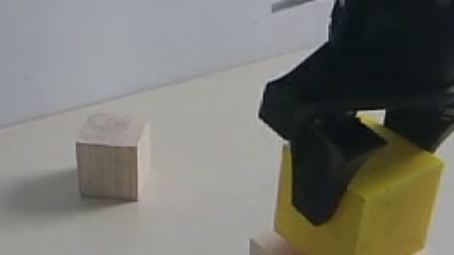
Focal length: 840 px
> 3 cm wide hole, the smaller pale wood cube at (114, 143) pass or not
no
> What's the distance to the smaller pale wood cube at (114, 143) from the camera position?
That's 64.9 cm.
